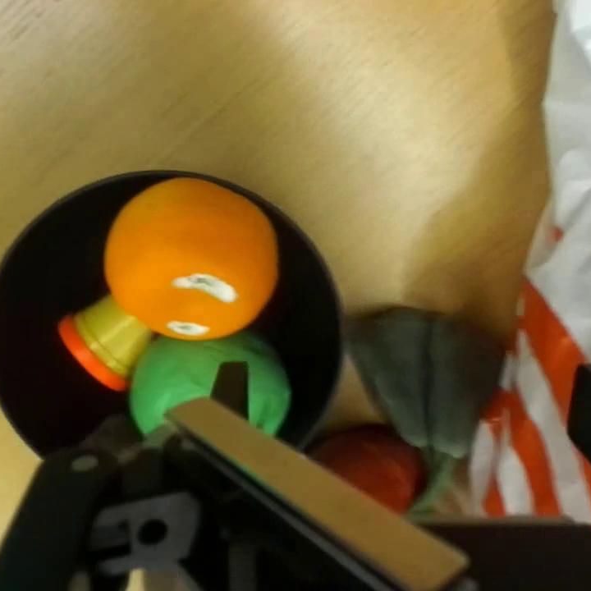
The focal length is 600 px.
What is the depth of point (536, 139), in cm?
34.3
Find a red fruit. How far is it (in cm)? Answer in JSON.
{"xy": [373, 463], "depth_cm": 33.1}
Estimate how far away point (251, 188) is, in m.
0.34
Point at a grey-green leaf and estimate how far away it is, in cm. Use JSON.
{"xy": [427, 370], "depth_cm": 34.6}
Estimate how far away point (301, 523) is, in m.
0.08
